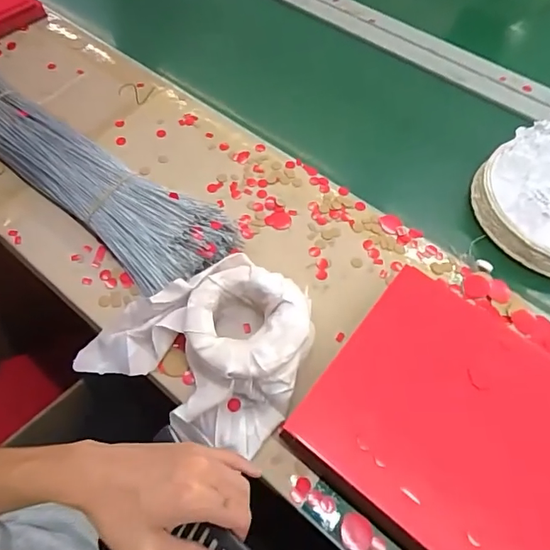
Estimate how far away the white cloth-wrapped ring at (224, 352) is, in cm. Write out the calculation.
Edge pixels: (127, 307), (285, 418)
Actual span ≈ 19.7 cm
Span in the image = √((285 - 127)² + (418 - 307)²) = 193 px
Focal length ≈ 470 px
Distance = focal length × actual span / span in the image = 470 × 19.7 / 193 = 48.0 cm
